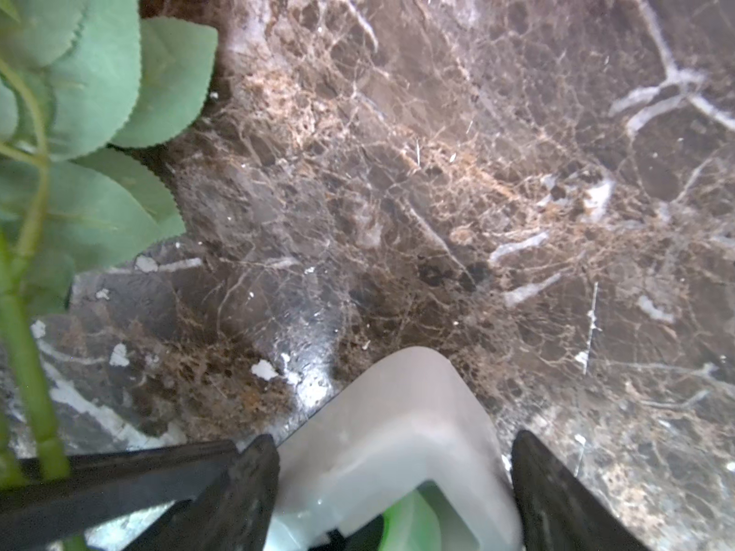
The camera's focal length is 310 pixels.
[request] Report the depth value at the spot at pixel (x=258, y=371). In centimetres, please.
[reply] 13.5 cm
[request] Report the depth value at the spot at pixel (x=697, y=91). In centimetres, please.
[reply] 10.3 cm
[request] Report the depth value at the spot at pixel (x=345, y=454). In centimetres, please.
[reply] 8.6 cm
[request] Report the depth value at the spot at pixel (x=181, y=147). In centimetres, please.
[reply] 13.1 cm
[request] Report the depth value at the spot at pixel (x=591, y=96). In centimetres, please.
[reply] 10.8 cm
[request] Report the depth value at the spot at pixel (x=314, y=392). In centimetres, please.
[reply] 13.2 cm
